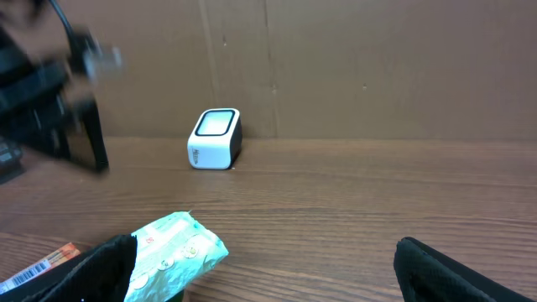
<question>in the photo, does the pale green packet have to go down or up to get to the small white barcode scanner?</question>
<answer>up</answer>
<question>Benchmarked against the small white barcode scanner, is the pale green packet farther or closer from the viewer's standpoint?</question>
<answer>closer</answer>
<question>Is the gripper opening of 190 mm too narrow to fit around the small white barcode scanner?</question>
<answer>no</answer>
